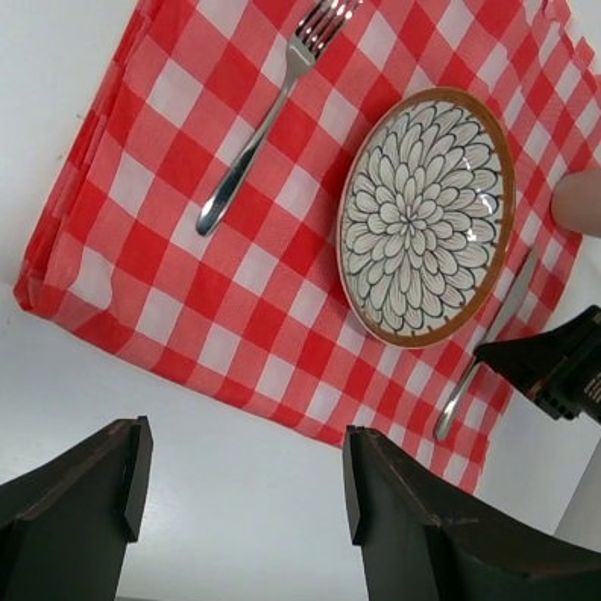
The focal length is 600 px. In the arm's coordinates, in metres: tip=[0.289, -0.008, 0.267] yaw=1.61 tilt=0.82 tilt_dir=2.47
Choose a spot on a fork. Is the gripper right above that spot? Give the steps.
Fork: pixel (316, 31)
Going straight down, the gripper lands at: (17, 294)
Gap right in the image: about 0.213 m
Gap up in the image: about 0.163 m
Image right, in the arm's axes = (cos(yaw), sin(yaw)) = (cos(1.61), sin(1.61)) = (-0.039, 0.999)
Image up, in the arm's axes = (-sin(yaw), cos(yaw)) = (-0.999, -0.039)
Move = gap right * image right + gap up * image up = 0.213 * (-0.039, 0.999) + 0.163 * (-0.999, -0.039) = (-0.171, 0.206) m
Target = tip + move = (0.289, -0.008) + (-0.171, 0.206) = (0.118, 0.198) m
Distance to move = sqrt((-0.171)^2 + 0.206^2) = 0.268 m
Lined up (within 0.02 m)? 0.268 >= 0.02, so no
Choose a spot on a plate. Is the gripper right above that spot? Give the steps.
Plate: pixel (427, 198)
Going straight down, the gripper lands at: (17, 294)
Gap right in the image: about 0.336 m
Gap up in the image: about 0.051 m
Image right, in the arm's axes = (cos(yaw), sin(yaw)) = (cos(1.61), sin(1.61)) = (-0.039, 0.999)
Image up, in the arm's axes = (-sin(yaw), cos(yaw)) = (-0.999, -0.039)
Move = gap right * image right + gap up * image up = 0.336 * (-0.039, 0.999) + 0.051 * (-0.999, -0.039) = (-0.064, 0.334) m
Target = tip + move = (0.289, -0.008) + (-0.064, 0.334) = (0.225, 0.326) m
Distance to move = sqrt((-0.064)^2 + 0.334^2) = 0.340 m
Lined up (within 0.02 m)? 0.340 >= 0.02, so no
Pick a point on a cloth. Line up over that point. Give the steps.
Cloth: pixel (239, 314)
Going straight down, the gripper lands at: (17, 294)
Gap right in the image: about 0.152 m
Gap up in the image: about -0.030 m
Image right, in the arm's axes = (cos(yaw), sin(yaw)) = (cos(1.61), sin(1.61)) = (-0.039, 0.999)
Image up, in the arm's axes = (-sin(yaw), cos(yaw)) = (-0.999, -0.039)
Move = gap right * image right + gap up * image up = 0.152 * (-0.039, 0.999) + (-0.030) * (-0.999, -0.039) = (0.024, 0.153) m
Target = tip + move = (0.289, -0.008) + (0.024, 0.153) = (0.313, 0.145) m
Distance to move = sqrt(0.024^2 + 0.153^2) = 0.155 m
Lined up already (within 0.02 m)? 0.155 >= 0.02, so no
